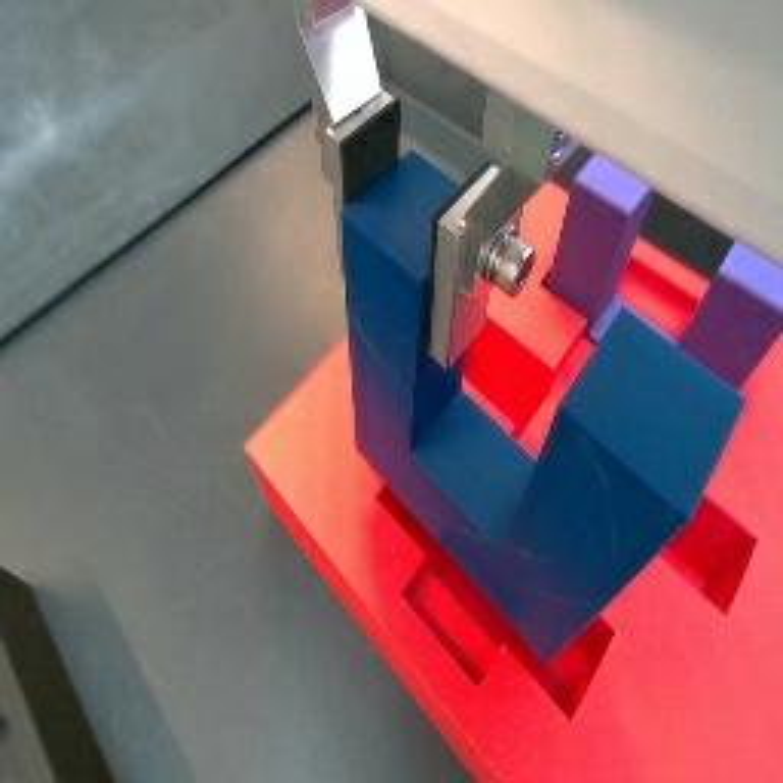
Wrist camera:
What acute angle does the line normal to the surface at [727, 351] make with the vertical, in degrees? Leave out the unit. 87
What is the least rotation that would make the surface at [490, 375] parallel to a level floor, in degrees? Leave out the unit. 89
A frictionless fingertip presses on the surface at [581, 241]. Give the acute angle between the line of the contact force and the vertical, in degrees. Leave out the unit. 90
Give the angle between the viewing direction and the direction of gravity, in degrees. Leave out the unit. 34
